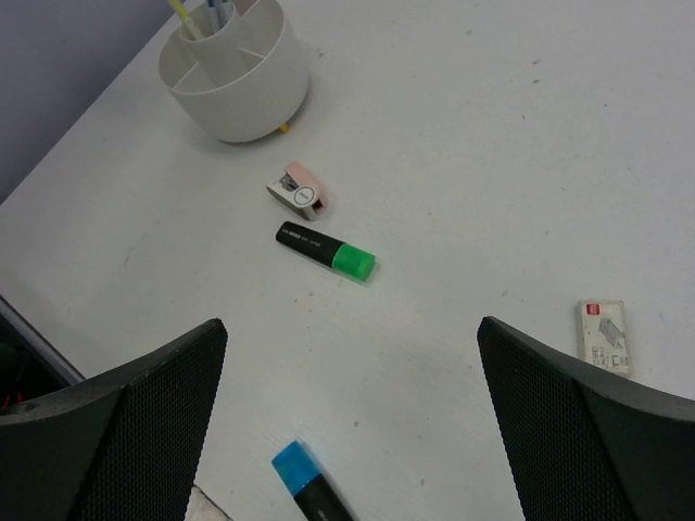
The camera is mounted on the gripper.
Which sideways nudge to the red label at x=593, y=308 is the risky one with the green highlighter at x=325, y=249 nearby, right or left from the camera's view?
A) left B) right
A

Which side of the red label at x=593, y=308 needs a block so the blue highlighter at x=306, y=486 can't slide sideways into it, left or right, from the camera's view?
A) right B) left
B

